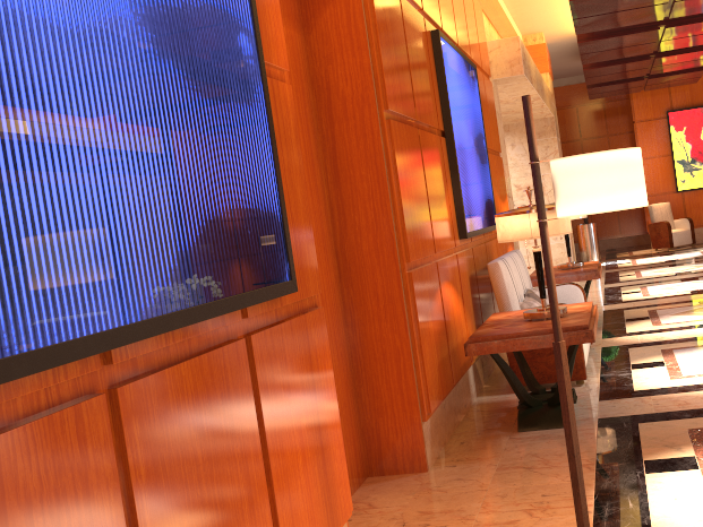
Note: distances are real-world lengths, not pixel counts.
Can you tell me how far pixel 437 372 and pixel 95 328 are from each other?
372 centimetres

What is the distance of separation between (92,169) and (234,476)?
99 cm

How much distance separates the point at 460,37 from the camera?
8.41m

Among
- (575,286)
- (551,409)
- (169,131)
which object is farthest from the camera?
(575,286)

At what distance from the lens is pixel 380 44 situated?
17.1 feet

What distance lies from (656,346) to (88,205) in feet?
22.5

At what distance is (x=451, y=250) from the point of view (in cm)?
667

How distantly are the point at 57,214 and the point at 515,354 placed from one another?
4.92 metres

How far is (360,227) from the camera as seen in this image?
519 centimetres

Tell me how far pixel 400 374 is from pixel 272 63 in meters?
2.23

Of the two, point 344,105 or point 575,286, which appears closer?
point 344,105

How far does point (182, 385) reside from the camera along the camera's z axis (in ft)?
7.97

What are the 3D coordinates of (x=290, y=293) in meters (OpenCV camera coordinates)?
(-0.19, 0.09, 3.10)

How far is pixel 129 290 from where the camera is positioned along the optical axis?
6.97ft

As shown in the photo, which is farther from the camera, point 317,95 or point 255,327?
point 317,95

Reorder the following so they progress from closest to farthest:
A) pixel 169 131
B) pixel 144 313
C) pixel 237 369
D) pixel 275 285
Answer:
pixel 144 313 → pixel 169 131 → pixel 237 369 → pixel 275 285

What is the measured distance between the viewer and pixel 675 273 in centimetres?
1463

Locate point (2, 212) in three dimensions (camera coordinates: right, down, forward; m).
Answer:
(-0.59, -0.09, 1.73)

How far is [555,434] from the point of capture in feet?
18.3

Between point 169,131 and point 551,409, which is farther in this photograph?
point 551,409

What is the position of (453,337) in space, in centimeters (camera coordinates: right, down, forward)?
(63, 46, 618)

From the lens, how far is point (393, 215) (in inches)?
204

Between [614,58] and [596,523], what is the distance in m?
11.8
